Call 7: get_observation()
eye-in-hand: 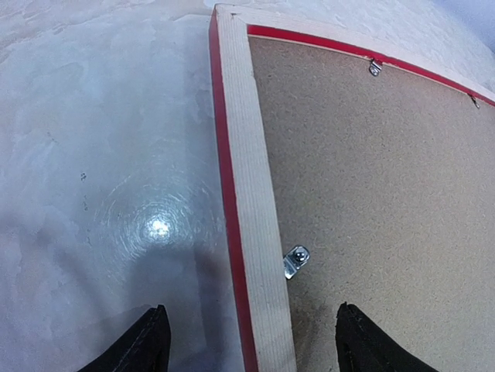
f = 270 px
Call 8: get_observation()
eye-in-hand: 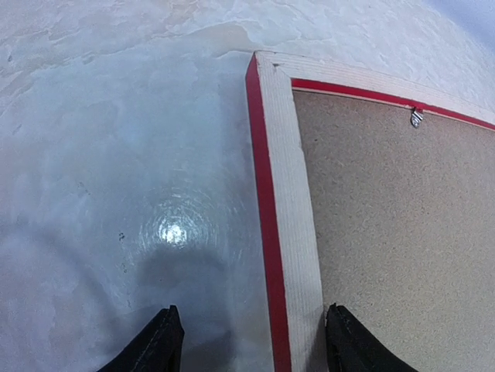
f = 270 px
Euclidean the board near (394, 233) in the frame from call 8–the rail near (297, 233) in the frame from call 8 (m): 0.064
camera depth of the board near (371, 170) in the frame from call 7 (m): 0.142
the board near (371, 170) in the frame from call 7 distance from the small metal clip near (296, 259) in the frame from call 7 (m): 0.069
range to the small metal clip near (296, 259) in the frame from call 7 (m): 0.113
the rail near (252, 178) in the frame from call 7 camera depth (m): 0.105
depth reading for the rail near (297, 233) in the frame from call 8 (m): 0.100
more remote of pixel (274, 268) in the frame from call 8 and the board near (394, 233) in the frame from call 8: board near (394, 233) in the frame from call 8
